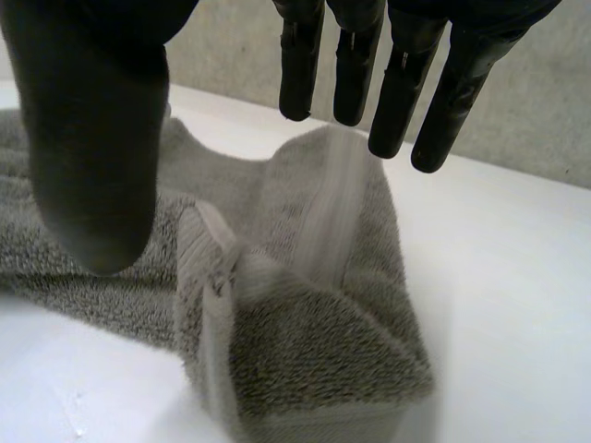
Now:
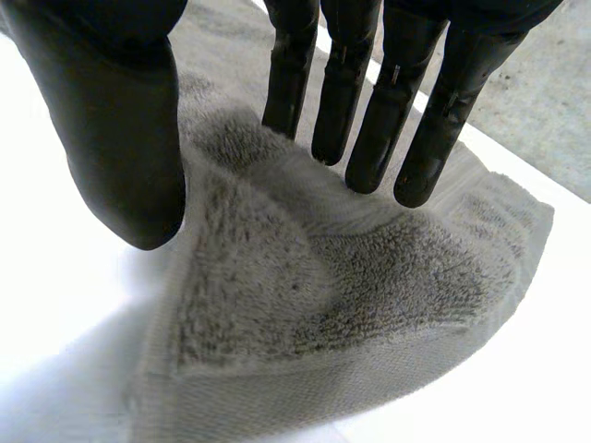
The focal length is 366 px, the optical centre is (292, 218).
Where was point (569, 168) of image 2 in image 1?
[536, 159]
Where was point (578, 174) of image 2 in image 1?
[546, 162]
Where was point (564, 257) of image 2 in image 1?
[565, 240]
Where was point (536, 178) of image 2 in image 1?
[513, 177]
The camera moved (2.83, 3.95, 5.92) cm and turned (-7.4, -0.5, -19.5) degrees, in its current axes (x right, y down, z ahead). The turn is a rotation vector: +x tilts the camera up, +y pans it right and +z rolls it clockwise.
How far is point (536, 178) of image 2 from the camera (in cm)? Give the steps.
Same point in image 1: (513, 177)
Lens distortion: small
Without the rotation = (513, 177) rotated by (7.4, 0.5, 19.5) degrees = (528, 208)
Parallax in y = 208 - 178 = 30 px
Pixels from centre = 208 - 218 = -10 px
Depth = (focal length · move down - pixels from centre · move ahead) / parallax = (366 · 3.95 - (-10) · 5.92) / 30 = (1445.7 - (-59.2)) / 30 = 1504.9 / 30 = 50.2 cm
